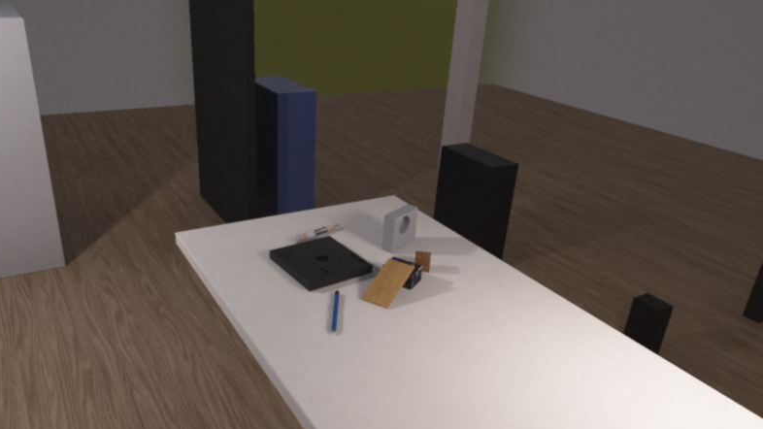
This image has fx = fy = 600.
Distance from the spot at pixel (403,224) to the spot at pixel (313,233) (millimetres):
209 mm
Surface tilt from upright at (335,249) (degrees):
90 degrees
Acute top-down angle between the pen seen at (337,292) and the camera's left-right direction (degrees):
89 degrees
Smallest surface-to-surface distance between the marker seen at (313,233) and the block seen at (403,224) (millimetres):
141 mm
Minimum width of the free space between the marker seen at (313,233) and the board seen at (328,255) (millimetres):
32 mm
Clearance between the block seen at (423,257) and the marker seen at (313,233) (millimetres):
234 mm
